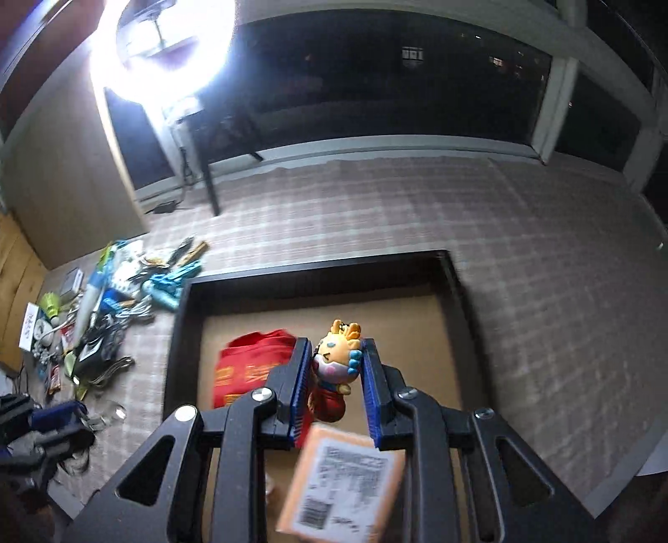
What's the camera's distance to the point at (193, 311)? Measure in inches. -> Approximately 11.0 in.
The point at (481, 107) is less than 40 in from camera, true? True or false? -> True.
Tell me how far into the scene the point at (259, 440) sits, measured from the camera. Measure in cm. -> Approximately 6.0 cm.
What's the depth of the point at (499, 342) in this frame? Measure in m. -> Approximately 0.255 m.
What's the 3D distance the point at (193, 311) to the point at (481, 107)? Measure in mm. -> Approximately 678 mm.
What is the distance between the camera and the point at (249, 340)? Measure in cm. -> Approximately 25.5 cm.
